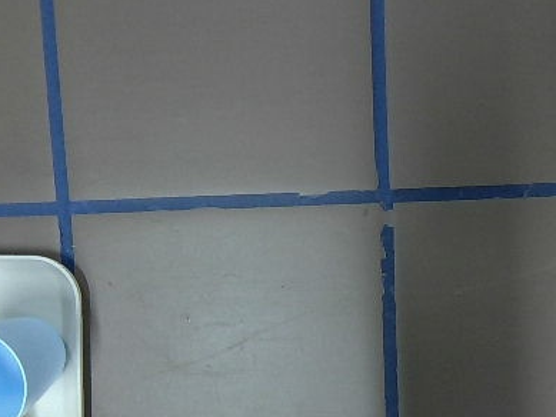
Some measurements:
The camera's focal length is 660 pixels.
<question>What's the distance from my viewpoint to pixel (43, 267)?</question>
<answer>50.9cm</answer>
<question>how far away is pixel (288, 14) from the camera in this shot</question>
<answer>48.1cm</answer>
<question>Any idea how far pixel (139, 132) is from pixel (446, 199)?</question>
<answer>23.0cm</answer>
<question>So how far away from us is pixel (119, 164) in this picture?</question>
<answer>50.1cm</answer>
